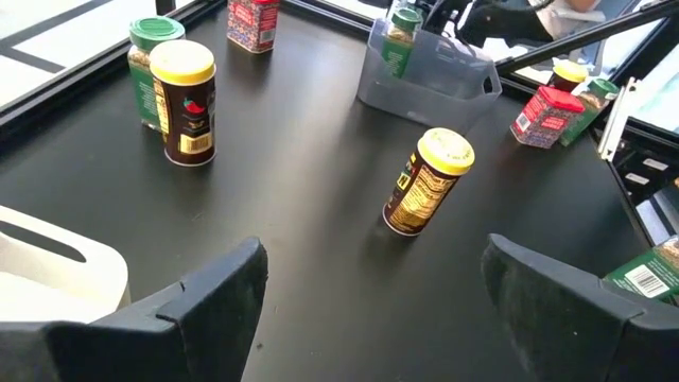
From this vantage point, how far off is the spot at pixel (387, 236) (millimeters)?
That's 407 millimeters.
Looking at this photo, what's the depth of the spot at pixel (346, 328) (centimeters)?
Around 31.7 centimeters.
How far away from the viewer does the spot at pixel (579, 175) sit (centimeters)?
Roughly 62.0 centimeters.
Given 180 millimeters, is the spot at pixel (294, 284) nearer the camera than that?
No.
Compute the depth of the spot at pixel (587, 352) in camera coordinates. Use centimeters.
Depth: 6.7 centimeters.
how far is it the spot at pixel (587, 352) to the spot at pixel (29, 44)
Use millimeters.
That's roughly 2395 millimeters.
